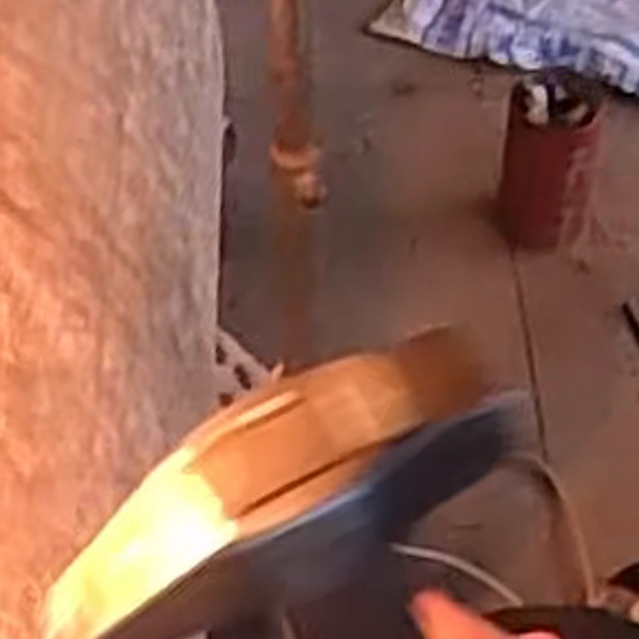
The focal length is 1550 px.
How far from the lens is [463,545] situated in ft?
3.648

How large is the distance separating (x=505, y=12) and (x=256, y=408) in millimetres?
1277

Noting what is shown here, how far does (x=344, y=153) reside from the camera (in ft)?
4.456

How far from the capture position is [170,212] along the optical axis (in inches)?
26.57

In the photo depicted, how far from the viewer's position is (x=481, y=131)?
1.436m

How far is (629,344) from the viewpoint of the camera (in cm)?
122.3

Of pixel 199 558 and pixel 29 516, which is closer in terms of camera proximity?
pixel 199 558

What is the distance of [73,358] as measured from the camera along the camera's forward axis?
21.15 inches

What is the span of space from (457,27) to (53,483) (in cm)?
104.9

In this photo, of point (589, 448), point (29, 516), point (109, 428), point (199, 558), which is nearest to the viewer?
point (199, 558)

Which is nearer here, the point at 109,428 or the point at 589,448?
the point at 109,428

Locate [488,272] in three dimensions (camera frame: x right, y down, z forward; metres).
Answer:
(0.146, -0.041, 1.331)

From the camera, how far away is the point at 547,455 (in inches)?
45.37

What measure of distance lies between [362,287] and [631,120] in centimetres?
29.0

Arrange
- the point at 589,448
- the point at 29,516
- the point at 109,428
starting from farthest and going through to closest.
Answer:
the point at 589,448, the point at 109,428, the point at 29,516

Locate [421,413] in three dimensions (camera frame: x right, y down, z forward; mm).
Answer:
(17, 16, 256)

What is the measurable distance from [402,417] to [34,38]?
15.35 inches

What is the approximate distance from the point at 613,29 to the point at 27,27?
0.936m

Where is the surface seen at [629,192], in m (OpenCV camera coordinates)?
(0.267, -0.109, 1.325)

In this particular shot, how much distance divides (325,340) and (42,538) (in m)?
0.798

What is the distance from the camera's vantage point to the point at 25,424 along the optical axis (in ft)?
1.642

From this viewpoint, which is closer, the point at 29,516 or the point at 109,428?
the point at 29,516

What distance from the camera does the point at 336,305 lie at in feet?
4.195
